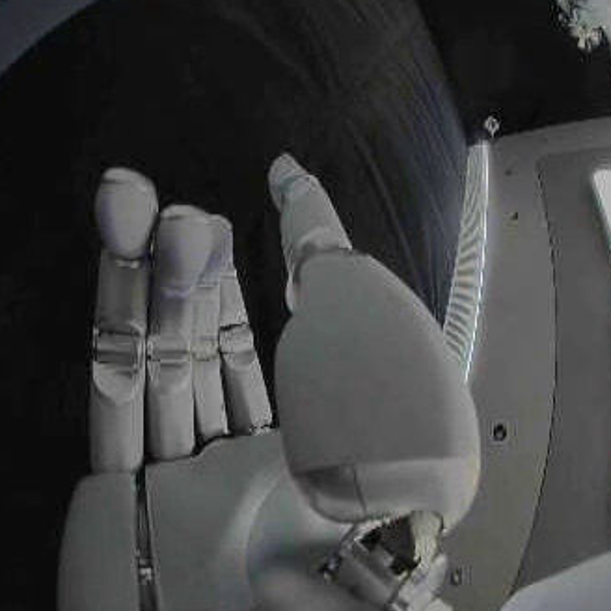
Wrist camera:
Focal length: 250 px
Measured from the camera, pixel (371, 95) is 1.111 metres away.
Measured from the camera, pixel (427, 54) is 1.854 metres away.
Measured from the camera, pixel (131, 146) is 0.421 metres away.
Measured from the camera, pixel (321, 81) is 0.857 metres away.
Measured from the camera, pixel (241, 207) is 0.641 metres away.
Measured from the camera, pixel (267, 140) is 0.697 metres away.
